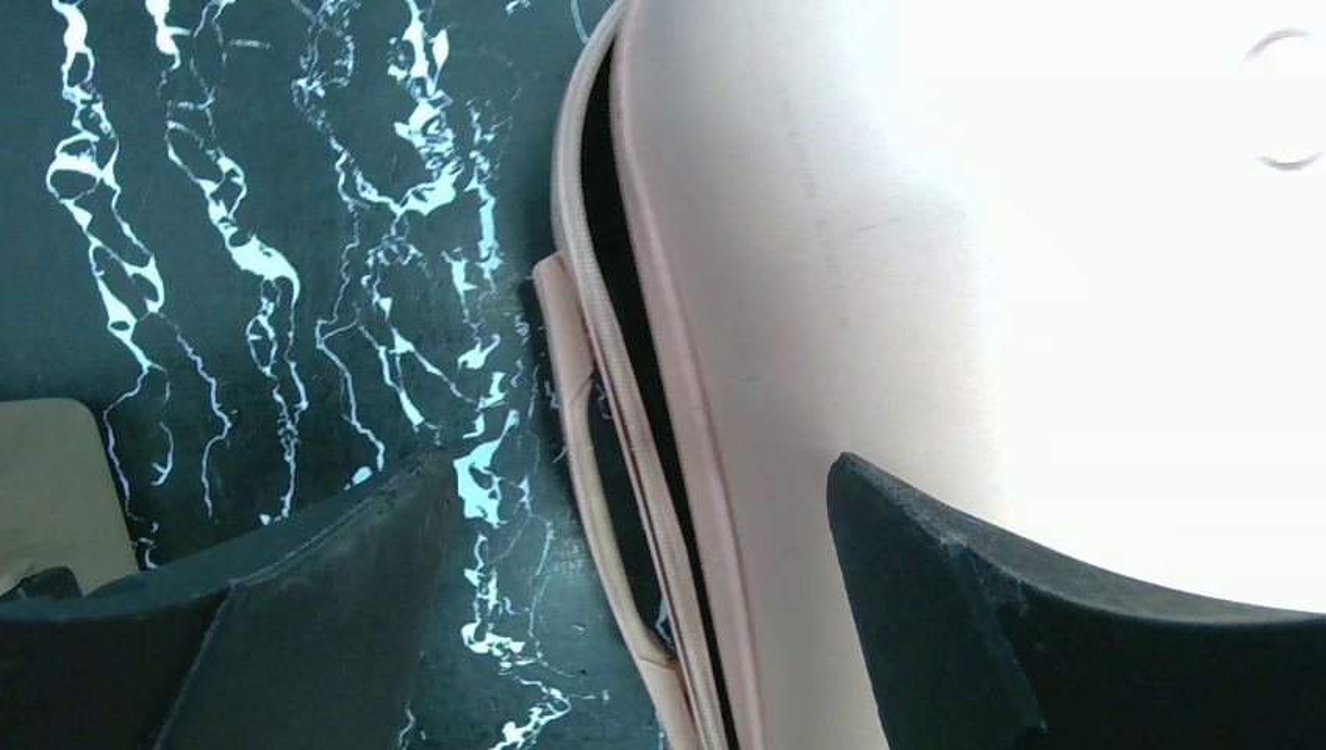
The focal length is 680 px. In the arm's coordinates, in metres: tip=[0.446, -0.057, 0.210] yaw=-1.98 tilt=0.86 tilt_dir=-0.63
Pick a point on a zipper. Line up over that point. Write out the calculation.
Zipper: pixel (587, 272)
Spot straight below the gripper: (570, 415)
Error right in the picture ≈ -0.001 m
Error up in the picture ≈ 0.048 m
Picture right, in the arm's axes = (cos(yaw), sin(yaw)) = (cos(-1.98), sin(-1.98)) = (-0.398, -0.917)
Picture up, in the arm's axes = (-sin(yaw), cos(yaw)) = (0.917, -0.398)
Move = error right · picture right + error up · picture up = -0.001 · (-0.398, -0.917) + 0.048 · (0.917, -0.398) = (0.044, -0.018) m
Target = tip + move = (0.446, -0.057) + (0.044, -0.018) = (0.490, -0.075) m
Length of the move = √(0.044² + (-0.018)²) = 0.048 m
Lined up before the move (within 0.02 m)? 0.048 ≥ 0.02, so no
